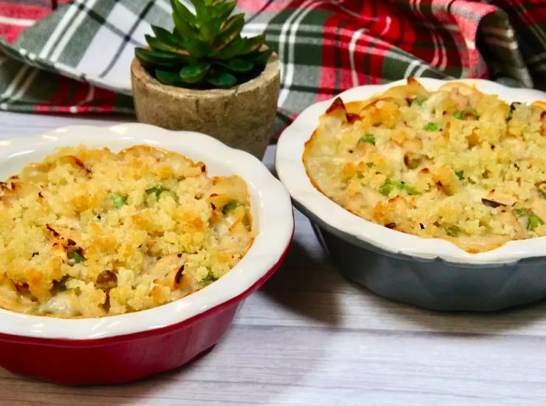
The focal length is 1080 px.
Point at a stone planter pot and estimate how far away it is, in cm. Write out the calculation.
Position in the image: (212, 108)
Edges: (134, 99), (274, 114)
Size in pixels = √((274 - 134)² + (114 - 99)²) = 141 px
Real size ≈ 8.0 cm
Distance = focal length × real size / size in pixels = 1080 × 8.0 / 141 = 61.3 cm
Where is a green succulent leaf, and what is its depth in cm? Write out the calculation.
Position in the image: (157, 58)
Edges: (135, 53), (180, 61)
Size in pixels = √((180 - 135)² + (61 - 53)²) = 46 px
Real size ≈ 2.6 cm
Distance = focal length × real size / size in pixels = 1080 × 2.6 / 46 = 61.0 cm
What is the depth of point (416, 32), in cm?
73.8
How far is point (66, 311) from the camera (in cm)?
48.0
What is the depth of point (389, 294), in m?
0.552
